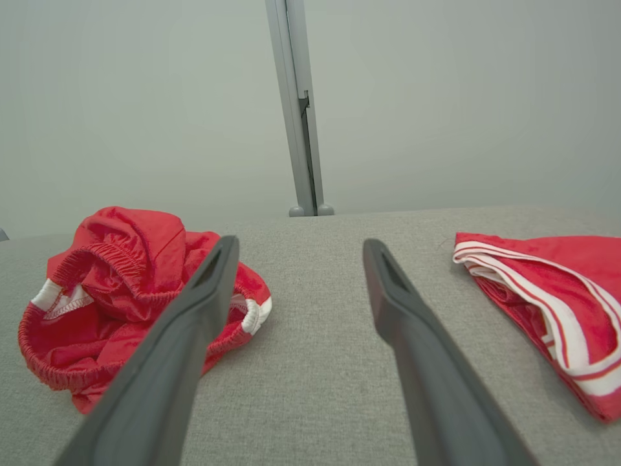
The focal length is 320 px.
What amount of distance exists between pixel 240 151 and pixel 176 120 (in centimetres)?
15.7

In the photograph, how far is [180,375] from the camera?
63 millimetres

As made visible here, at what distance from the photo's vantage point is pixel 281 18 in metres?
0.573

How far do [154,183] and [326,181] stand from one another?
438 mm

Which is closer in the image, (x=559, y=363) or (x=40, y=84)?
(x=559, y=363)

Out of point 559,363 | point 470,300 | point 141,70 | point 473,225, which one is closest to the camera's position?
point 559,363

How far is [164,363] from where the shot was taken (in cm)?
6.3

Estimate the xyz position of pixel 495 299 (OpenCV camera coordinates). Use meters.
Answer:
(0.155, 0.056, 0.265)

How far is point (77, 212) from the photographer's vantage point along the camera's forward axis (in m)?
0.871

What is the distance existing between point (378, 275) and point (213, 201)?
75.7cm

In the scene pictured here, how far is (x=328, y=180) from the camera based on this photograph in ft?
2.382

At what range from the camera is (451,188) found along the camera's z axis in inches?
27.29

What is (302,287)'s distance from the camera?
31.4 centimetres

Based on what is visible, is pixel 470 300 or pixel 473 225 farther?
pixel 473 225

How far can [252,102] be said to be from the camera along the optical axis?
65.6cm

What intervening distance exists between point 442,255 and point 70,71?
0.844m

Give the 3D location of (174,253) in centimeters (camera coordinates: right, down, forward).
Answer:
(-10.6, 1.5, 24.2)

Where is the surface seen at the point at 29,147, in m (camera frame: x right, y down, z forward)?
(-0.733, -0.224, 0.783)

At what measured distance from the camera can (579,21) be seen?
50.9cm

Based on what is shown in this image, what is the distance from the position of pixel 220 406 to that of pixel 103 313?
12.8 centimetres

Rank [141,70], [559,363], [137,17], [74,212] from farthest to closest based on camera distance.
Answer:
[74,212]
[141,70]
[137,17]
[559,363]

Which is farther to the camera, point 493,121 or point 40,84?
point 40,84

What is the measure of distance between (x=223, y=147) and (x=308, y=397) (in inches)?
24.32
